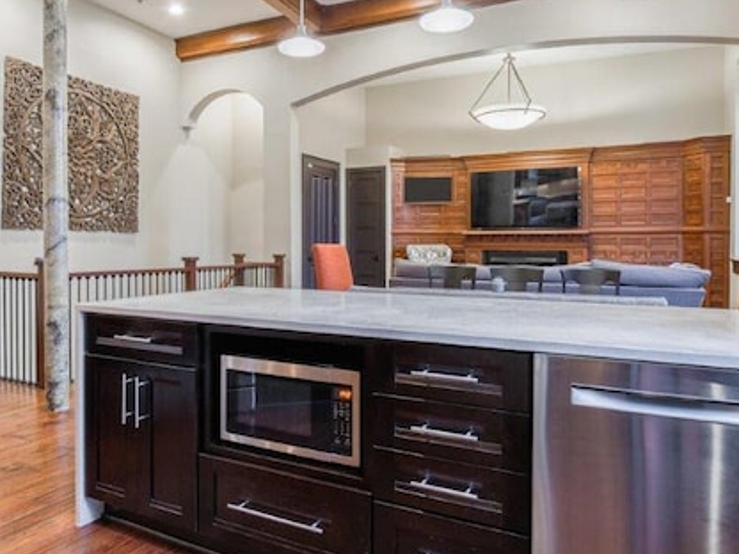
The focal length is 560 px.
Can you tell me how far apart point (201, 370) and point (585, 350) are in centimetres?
128

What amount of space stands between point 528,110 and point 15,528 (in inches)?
281

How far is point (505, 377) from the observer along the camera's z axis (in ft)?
5.10

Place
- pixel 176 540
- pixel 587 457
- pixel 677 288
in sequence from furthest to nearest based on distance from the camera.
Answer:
pixel 677 288
pixel 176 540
pixel 587 457

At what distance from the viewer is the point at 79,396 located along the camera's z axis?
7.36 ft

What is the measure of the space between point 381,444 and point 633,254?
803cm

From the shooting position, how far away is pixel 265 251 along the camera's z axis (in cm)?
707

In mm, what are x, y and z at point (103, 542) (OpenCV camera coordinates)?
(-1036, 1031, 2162)

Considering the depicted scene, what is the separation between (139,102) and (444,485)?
6.64 metres

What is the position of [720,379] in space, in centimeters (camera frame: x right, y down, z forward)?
(80, 23, 135)

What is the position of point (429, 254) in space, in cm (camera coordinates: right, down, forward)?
(99, -39, 966)

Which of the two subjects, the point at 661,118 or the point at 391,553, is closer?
the point at 391,553

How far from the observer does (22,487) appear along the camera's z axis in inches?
103

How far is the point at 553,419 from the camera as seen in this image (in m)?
1.51

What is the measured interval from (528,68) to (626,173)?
2.34m

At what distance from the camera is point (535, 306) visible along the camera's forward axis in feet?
7.58

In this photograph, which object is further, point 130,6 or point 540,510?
point 130,6

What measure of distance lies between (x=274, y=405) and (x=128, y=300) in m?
0.83

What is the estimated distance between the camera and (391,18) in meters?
6.14

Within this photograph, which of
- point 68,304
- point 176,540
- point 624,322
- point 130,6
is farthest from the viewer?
point 130,6

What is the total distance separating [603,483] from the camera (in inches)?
57.5

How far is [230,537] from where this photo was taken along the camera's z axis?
1.98 metres
